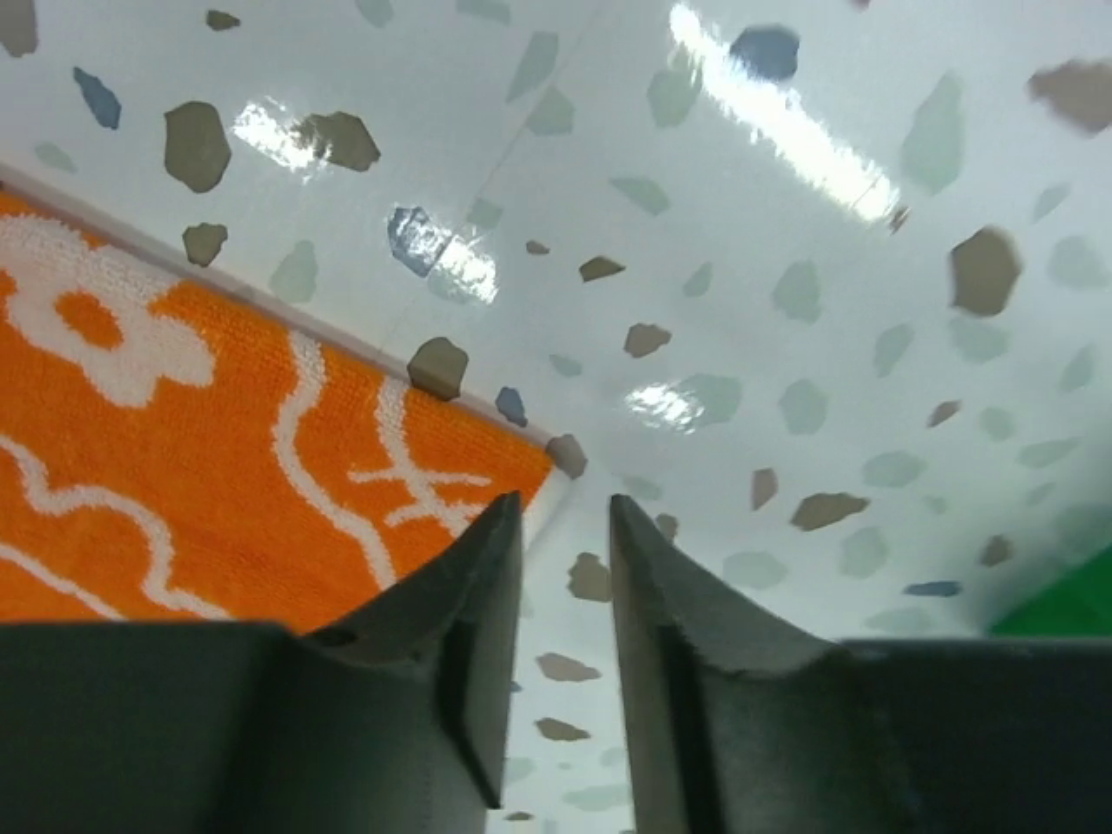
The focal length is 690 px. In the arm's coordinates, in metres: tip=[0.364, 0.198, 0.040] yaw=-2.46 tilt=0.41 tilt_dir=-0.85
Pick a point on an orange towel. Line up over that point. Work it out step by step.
Orange towel: pixel (205, 461)
Going straight down, the gripper lands at: (567, 440)
Gap right in the picture ≈ -0.093 m
Gap up in the picture ≈ -0.003 m
Picture right, in the arm's axes = (cos(yaw), sin(yaw)) = (cos(-2.46), sin(-2.46)) = (-0.777, -0.630)
Picture up, in the arm's axes = (-sin(yaw), cos(yaw)) = (0.630, -0.777)
Move = gap right * picture right + gap up * picture up = -0.093 * (-0.777, -0.630) + (-0.003) * (0.630, -0.777) = (0.070, 0.061) m
Target = tip + move = (0.364, 0.198) + (0.070, 0.061) = (0.434, 0.259) m
Distance to move = sqrt(0.070^2 + 0.061^2) = 0.093 m
Lined up already (within 0.02 m)? 0.093 >= 0.02, so no
